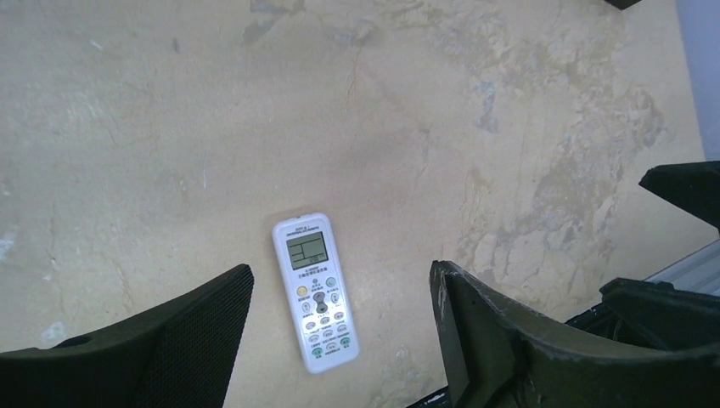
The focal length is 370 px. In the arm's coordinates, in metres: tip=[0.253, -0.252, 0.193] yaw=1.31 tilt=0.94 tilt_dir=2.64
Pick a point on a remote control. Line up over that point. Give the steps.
Remote control: pixel (303, 238)
Going straight down, the gripper lands at: (293, 248)
Offset right in the picture ≈ 0.008 m
Offset up in the picture ≈ 0.008 m
Picture right, in the arm's axes = (cos(yaw), sin(yaw)) = (cos(1.31), sin(1.31)) = (0.258, 0.966)
Picture up, in the arm's axes = (-sin(yaw), cos(yaw)) = (-0.966, 0.258)
Move = offset right · picture right + offset up · picture up = 0.008 · (0.258, 0.966) + 0.008 · (-0.966, 0.258) = (-0.006, 0.010) m
New position = tip + move = (0.253, -0.252) + (-0.006, 0.010) = (0.247, -0.242) m
Distance to move = √((-0.006)² + 0.010²) = 0.012 m
Lined up before the move (within 0.02 m)? 0.012 < 0.02, so yes
